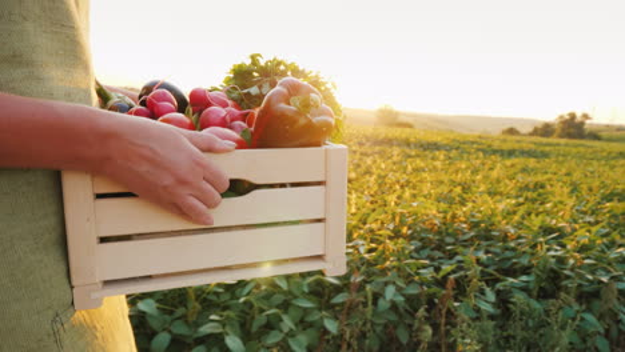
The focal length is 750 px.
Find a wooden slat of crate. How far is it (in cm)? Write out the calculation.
Position in the image: (206, 276)
Opposite edges: (94, 295), (323, 263)
Size in pixels = sqrt((323 - 94)^2 + (295 - 263)^2) = 231 px
True size ≈ 25.6 cm
Depth = focal length * true size / size in pixels = 750 * 25.6 / 231 = 83.1 cm
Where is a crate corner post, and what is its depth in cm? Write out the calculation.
Position in the image: (80, 236)
Opposite edges: (75, 171), (87, 308)
Size in pixels = sqrt((87 - 75)^2 + (308 - 171)^2) = 138 px
True size ≈ 14.2 cm
Depth = focal length * true size / size in pixels = 750 * 14.2 / 138 = 77.2 cm
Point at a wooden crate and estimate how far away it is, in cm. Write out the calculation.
Position in the image: (221, 248)
Opposite edges: (68, 251), (343, 203)
Size in pixels = sqrt((343 - 68)^2 + (251 - 203)^2) = 279 px
True size ≈ 30.7 cm
Depth = focal length * true size / size in pixels = 750 * 30.7 / 279 = 82.5 cm
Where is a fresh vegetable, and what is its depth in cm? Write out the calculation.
Position in the image: (291, 118)
Opposite edges: (253, 132), (326, 106)
Size in pixels = sqrt((326 - 253)^2 + (132 - 106)^2) = 77 px
True size ≈ 8.9 cm
Depth = focal length * true size / size in pixels = 750 * 8.9 / 77 = 86.7 cm
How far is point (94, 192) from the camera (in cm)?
76.6
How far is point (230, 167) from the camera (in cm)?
78.9
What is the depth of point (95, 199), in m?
0.770
